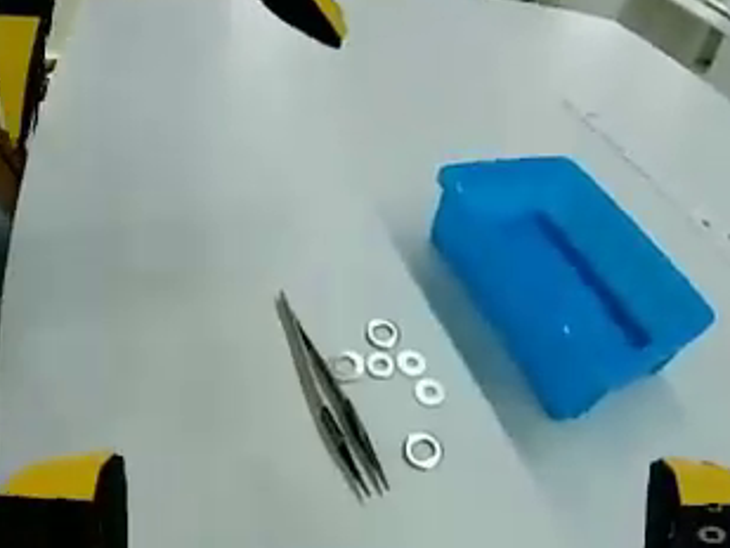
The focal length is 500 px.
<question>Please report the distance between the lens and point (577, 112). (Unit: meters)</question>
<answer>About 0.538 m</answer>
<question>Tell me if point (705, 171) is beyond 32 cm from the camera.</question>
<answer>Yes</answer>
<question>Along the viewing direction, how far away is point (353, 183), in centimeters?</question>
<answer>About 36.3 cm</answer>
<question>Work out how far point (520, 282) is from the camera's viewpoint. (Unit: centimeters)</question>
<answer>About 25.3 cm</answer>
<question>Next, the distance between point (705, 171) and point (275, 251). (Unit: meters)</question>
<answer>About 0.534 m</answer>
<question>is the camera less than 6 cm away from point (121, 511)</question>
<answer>No</answer>
